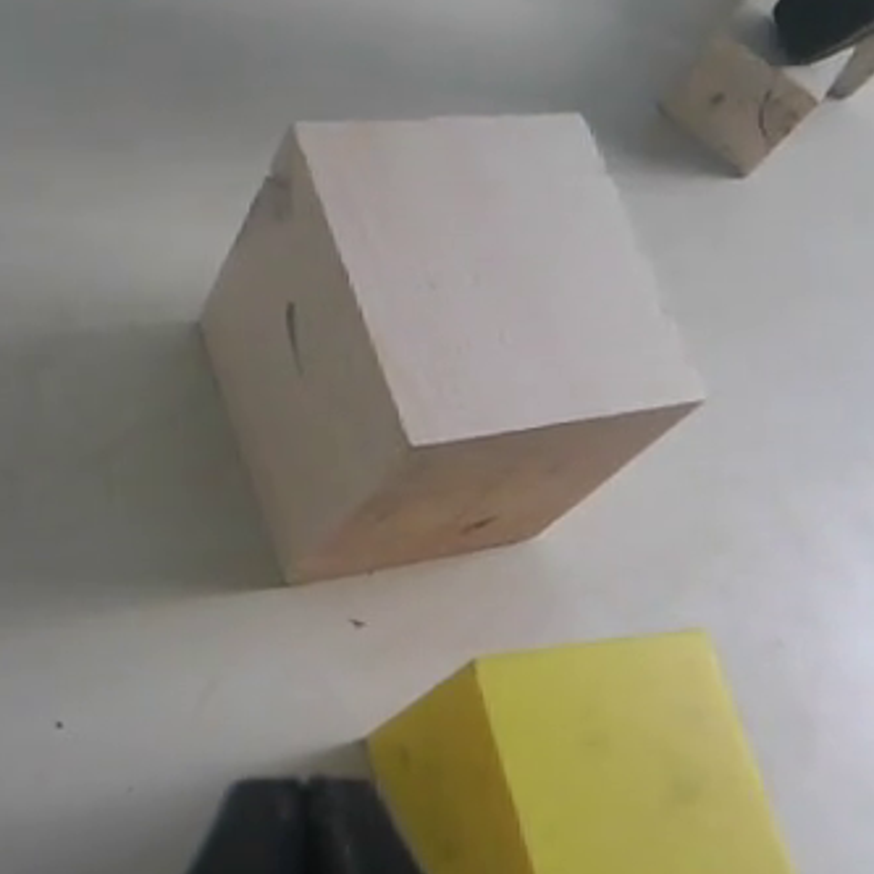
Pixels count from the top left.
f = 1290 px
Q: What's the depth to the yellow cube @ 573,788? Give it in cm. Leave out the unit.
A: 25.9
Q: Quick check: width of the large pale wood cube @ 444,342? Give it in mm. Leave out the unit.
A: 108
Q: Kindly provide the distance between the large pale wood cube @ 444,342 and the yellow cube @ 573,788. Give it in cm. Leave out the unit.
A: 9.5
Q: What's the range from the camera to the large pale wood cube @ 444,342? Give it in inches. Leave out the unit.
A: 10.7
